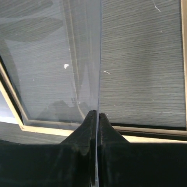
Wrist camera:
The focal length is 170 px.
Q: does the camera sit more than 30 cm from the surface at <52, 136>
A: yes
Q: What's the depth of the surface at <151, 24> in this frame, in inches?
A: about 6.9 in
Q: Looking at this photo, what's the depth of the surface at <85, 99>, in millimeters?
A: about 270 mm
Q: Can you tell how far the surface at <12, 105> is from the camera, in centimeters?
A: about 35.7 cm
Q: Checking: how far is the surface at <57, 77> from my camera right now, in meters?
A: about 0.273 m
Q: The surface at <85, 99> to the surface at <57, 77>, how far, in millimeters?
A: about 57 mm
